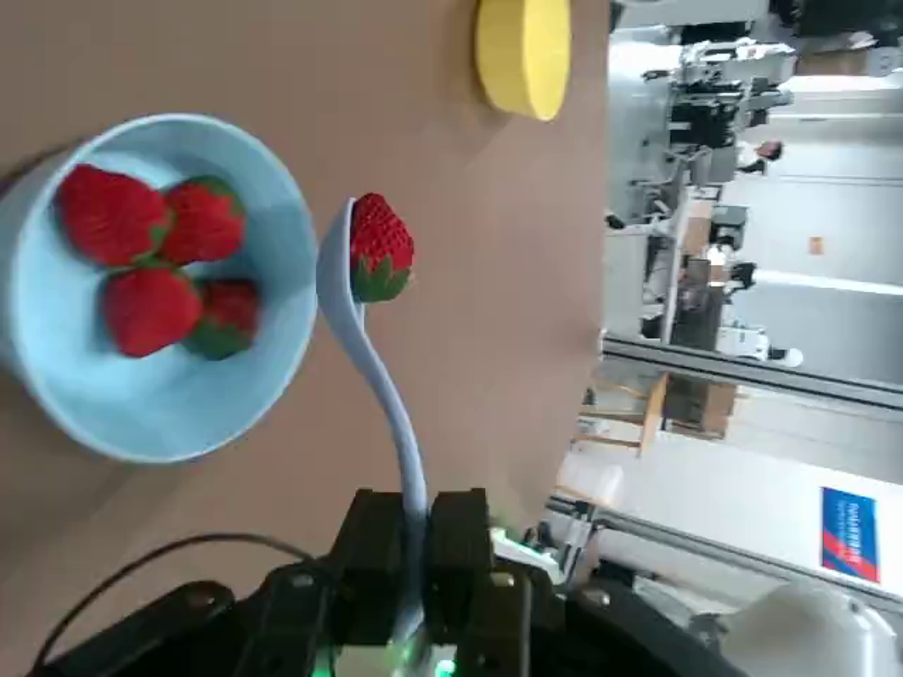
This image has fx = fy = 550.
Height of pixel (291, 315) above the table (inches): 1.7
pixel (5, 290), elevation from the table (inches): 1.4
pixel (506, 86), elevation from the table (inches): 1.1
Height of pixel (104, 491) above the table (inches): 0.0
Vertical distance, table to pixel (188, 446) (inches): 1.8
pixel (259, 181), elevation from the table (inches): 1.5
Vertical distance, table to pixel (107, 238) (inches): 1.1
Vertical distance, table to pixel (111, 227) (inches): 1.2
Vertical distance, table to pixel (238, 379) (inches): 1.3
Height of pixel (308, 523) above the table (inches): 0.0
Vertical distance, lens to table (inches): 8.4
